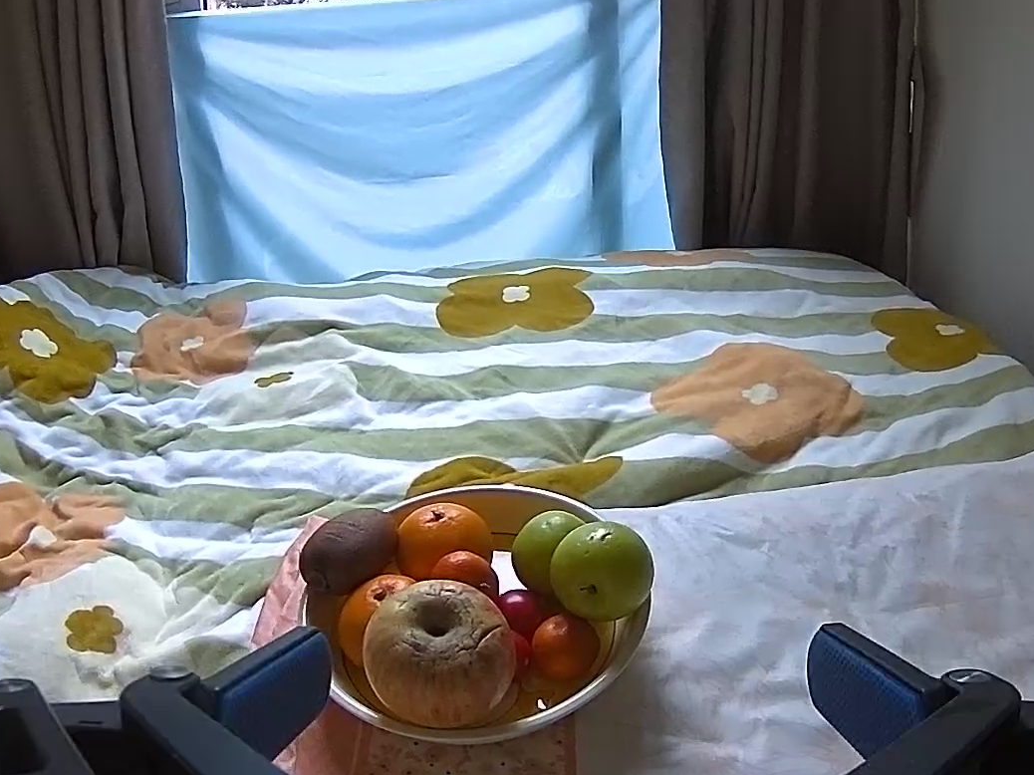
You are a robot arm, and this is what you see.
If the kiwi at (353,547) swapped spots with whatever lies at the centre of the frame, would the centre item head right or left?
Left.
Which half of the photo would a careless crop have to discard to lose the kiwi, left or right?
Left.
